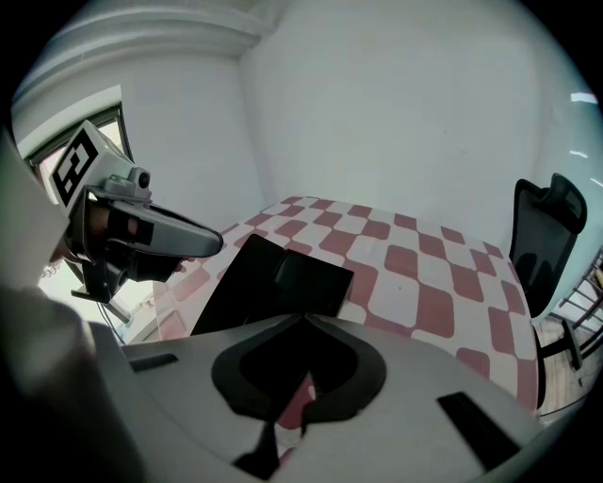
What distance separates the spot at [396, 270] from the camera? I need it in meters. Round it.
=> It's 0.23 metres away.
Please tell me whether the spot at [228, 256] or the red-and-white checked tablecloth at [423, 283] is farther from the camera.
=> Farther: the spot at [228, 256]
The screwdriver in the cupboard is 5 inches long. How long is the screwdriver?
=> 5 inches
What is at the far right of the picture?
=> a black office chair
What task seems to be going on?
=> handling a black object with grippers
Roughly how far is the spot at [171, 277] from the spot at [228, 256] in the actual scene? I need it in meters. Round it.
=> Approximately 0.16 metres.
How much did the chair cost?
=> I can't tell the chair's price from a photo.
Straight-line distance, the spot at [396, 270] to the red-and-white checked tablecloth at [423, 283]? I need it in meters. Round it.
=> The distance is about 0.05 metres.
